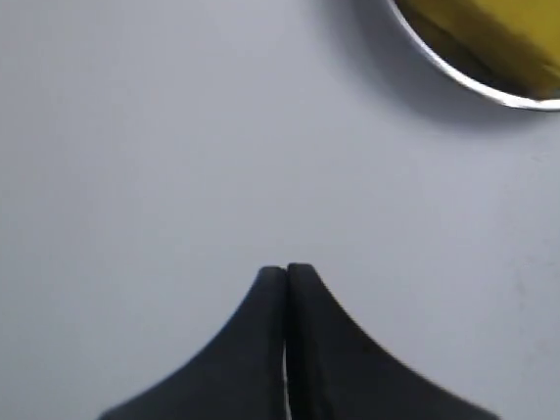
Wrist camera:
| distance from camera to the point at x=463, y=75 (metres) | 0.304 |
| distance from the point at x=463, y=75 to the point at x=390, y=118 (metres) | 0.054 |
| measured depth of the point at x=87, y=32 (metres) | 0.317 |
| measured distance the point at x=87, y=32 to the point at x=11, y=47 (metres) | 0.050 |
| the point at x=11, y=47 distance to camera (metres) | 0.314 |
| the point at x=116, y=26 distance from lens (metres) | 0.318 |
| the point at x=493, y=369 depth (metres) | 0.344 |
